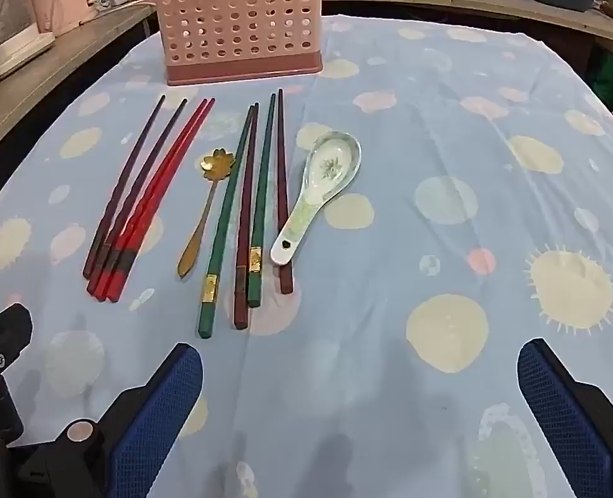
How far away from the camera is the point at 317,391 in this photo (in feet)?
0.620

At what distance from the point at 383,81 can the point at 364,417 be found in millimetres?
339

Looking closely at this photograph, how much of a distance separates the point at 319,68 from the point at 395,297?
12.08 inches

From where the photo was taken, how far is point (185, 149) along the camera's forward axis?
0.328m

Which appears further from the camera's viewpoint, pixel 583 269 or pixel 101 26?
pixel 101 26

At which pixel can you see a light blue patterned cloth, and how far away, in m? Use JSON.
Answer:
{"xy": [486, 168], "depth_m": 0.284}

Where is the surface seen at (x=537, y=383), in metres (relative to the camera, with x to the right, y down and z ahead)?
(0.061, 0.037, 0.089)

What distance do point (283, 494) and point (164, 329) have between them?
0.115m

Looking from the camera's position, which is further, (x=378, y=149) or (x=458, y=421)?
(x=378, y=149)

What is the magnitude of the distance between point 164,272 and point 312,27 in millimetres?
301

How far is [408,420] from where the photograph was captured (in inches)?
6.86

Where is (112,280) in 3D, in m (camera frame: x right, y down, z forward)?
(-0.131, 0.021, 0.240)

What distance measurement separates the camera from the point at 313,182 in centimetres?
28.1

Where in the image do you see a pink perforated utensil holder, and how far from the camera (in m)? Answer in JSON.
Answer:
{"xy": [242, 16], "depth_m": 0.358}

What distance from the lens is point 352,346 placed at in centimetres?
20.3

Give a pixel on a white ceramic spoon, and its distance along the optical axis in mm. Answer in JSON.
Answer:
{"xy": [321, 186], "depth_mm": 280}

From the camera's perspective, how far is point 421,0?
58.7cm

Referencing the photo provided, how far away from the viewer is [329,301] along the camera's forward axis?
0.730 feet

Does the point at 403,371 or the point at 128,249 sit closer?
the point at 403,371

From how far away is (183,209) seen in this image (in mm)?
283

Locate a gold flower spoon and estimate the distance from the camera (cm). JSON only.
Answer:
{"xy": [216, 165], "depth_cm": 30.2}
